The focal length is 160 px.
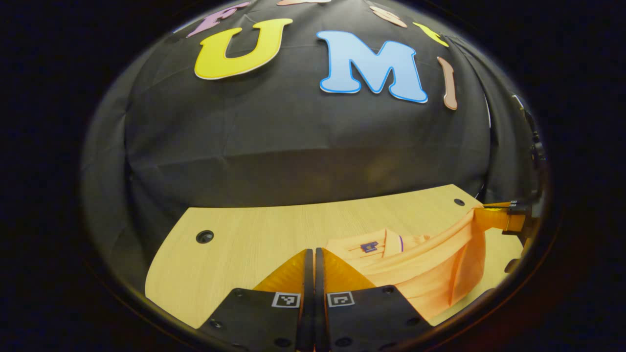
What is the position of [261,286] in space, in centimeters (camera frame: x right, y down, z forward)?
(-3.3, 7.8, 7.4)

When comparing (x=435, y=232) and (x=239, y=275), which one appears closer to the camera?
(x=239, y=275)

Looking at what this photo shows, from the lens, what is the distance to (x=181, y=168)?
1.268 feet

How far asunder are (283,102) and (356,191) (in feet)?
1.231

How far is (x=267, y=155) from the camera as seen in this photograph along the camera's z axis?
0.409 m

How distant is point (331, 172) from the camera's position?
450mm

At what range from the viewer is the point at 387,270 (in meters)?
0.228

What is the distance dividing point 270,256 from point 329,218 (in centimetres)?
19.6

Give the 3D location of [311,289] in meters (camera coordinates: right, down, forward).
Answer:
(-0.001, 0.077, 0.074)

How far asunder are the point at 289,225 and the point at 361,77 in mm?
501

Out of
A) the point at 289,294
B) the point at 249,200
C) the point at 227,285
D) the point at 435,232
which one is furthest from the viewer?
the point at 249,200

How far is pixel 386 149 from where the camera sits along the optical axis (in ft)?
1.436

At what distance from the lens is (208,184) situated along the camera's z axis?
0.426 m

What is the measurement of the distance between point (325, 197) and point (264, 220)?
0.666 ft

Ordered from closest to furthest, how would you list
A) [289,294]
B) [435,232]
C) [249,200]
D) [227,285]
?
[289,294], [227,285], [435,232], [249,200]

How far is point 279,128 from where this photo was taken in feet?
1.263

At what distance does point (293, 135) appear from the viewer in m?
0.395

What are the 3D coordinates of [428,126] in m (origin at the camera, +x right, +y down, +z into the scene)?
(0.420, -0.220, 0.422)

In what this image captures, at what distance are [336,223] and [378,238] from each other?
11.9cm

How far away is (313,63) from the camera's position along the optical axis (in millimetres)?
307

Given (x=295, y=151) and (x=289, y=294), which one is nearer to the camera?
(x=289, y=294)

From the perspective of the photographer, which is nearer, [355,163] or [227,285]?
[227,285]

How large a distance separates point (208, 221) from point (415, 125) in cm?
74.7
